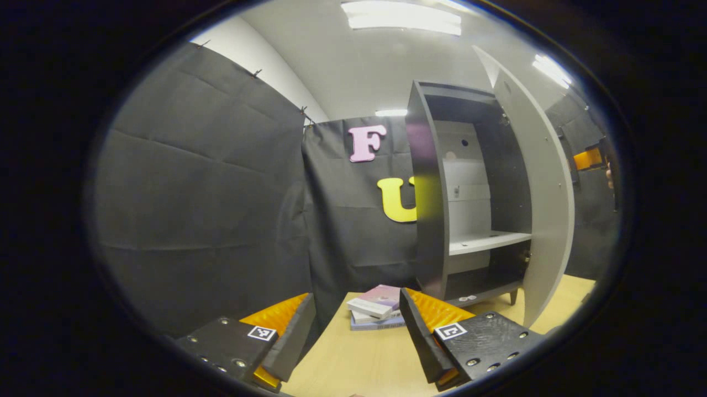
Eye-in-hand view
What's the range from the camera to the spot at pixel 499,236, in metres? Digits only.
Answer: 0.469
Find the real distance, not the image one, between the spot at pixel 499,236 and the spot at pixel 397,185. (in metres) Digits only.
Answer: 0.706
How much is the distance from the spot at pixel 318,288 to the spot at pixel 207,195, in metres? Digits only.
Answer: 0.904
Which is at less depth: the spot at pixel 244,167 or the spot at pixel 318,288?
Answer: spot at pixel 244,167
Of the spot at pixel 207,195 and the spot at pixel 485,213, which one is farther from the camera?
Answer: spot at pixel 485,213
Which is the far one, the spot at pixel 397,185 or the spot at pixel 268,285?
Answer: spot at pixel 397,185
